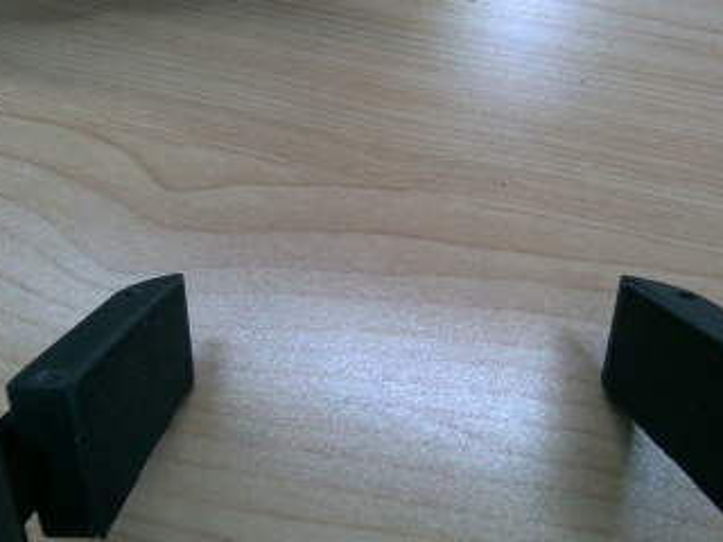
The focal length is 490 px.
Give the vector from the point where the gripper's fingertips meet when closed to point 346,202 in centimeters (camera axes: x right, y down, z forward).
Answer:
(-1.1, -2.3, 0.9)

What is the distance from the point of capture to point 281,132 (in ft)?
0.43

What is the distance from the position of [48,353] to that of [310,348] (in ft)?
0.17

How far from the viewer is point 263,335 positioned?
104mm

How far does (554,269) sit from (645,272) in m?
0.02

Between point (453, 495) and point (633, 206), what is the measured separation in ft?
0.27

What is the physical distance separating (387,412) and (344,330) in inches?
0.76

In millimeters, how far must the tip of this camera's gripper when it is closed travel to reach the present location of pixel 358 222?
21

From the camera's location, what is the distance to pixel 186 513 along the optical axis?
88mm

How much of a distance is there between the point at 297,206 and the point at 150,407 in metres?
0.06

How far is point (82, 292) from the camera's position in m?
0.11

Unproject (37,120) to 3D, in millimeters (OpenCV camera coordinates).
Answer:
(-90, -42, 133)

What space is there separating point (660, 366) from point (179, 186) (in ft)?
0.36

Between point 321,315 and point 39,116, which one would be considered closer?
point 321,315

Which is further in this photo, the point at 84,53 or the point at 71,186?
the point at 84,53

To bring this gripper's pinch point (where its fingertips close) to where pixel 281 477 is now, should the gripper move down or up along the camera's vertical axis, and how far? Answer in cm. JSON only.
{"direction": "down", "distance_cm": 3.2}

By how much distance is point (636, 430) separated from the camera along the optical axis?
3.78 inches

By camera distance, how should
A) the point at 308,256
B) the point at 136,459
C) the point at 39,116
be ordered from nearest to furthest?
1. the point at 136,459
2. the point at 308,256
3. the point at 39,116

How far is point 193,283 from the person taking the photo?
0.11 meters

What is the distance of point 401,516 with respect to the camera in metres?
0.09

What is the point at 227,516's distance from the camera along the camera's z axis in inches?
3.45

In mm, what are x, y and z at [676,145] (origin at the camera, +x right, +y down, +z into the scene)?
(84, -33, 131)

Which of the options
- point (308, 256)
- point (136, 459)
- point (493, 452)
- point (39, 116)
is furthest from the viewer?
point (39, 116)

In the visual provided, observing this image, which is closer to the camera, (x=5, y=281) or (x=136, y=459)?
(x=136, y=459)

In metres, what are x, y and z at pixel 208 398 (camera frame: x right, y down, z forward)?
(-0.031, 0.026, 0.098)

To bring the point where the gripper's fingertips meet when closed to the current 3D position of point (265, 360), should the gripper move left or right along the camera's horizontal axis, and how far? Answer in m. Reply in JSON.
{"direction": "left", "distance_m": 0.027}

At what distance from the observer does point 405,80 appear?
0.464 ft
